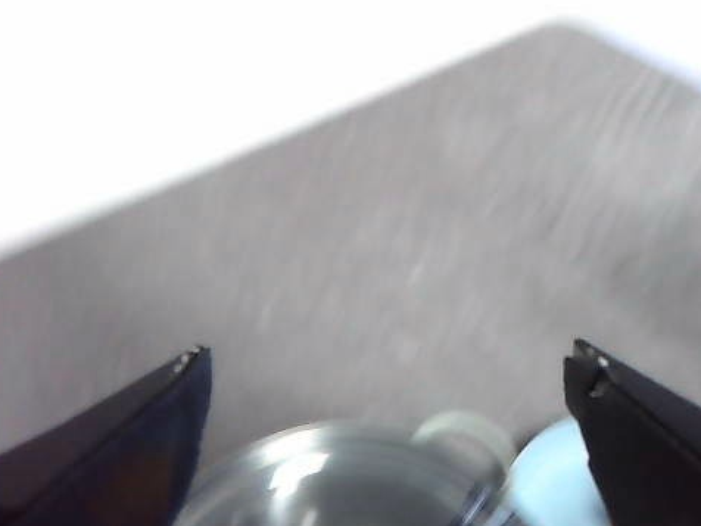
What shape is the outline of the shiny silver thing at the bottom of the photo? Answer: Rounded, with a curved edge
I'm trying to figure out if the spot at (483, 49) or the spot at (550, 161) is closer to the camera. Which? Answer: The spot at (550, 161).
What depth would a depth sensor at the camera report for the spot at (421, 221)? Answer: Approximately 72.2 cm.
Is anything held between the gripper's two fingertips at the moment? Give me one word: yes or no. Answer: No
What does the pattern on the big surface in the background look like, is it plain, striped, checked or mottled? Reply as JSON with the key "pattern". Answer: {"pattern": "mottled"}
Estimate the distance from the camera to the spot near (335, 494). Answer: Approximately 40.6 cm.
